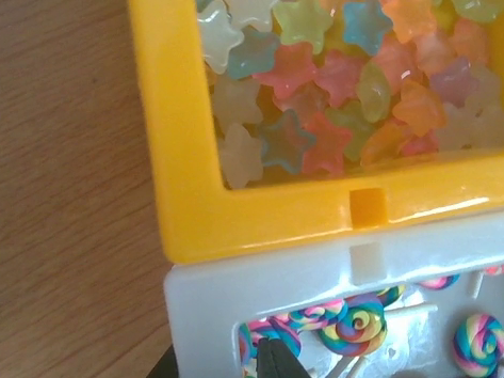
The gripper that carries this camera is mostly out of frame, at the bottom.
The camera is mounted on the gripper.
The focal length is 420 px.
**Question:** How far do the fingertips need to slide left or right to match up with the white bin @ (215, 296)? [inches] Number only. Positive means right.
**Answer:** -0.1

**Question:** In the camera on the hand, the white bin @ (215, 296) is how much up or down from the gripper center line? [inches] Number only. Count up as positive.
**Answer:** 1.2

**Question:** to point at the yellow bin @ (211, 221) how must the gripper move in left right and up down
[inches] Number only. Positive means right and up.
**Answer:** -0.1, 1.6

